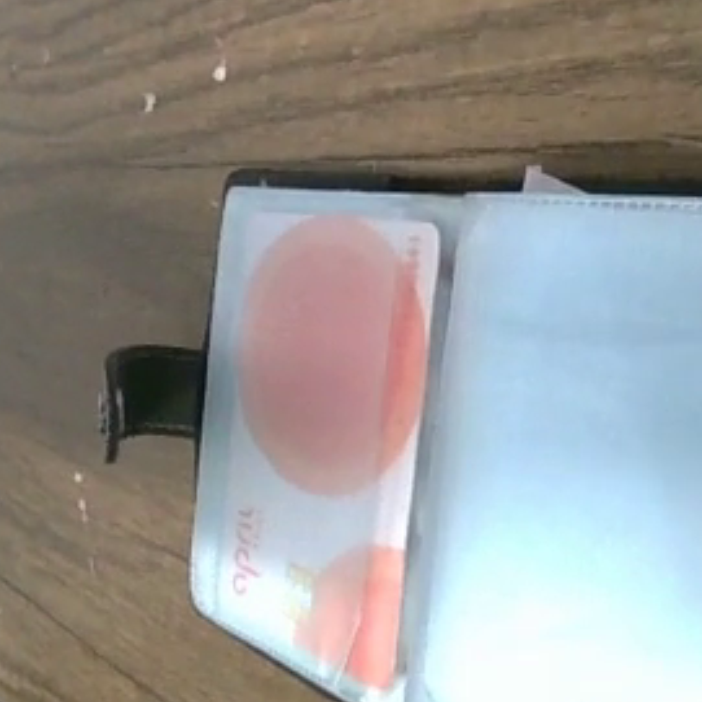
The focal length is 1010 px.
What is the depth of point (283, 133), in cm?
21.9
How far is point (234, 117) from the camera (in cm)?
23.3
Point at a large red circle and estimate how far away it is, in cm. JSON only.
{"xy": [330, 345], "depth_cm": 19.2}
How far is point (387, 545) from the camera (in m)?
0.183
